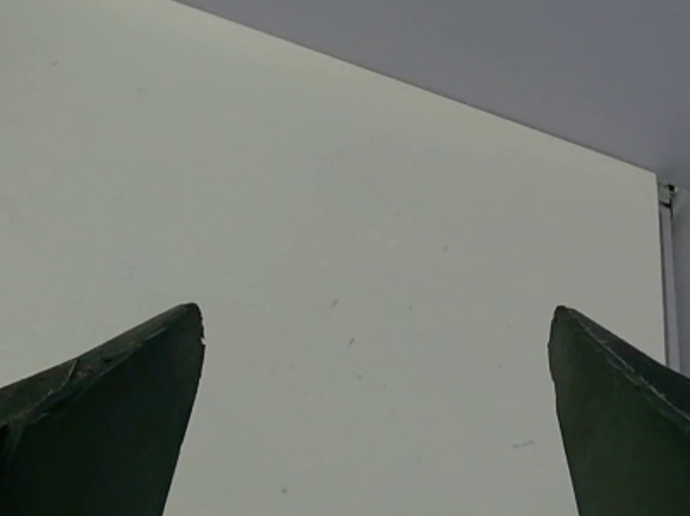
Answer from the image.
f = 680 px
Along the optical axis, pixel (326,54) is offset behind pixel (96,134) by 12.1 centimetres.
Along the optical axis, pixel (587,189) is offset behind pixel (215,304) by 15.3 centimetres.
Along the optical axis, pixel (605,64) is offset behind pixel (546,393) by 10.2 centimetres.
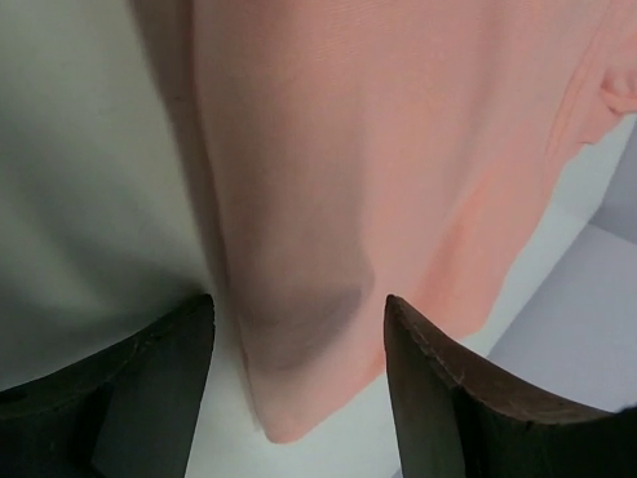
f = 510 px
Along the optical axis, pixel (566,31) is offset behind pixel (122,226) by 6.8 centimetres.
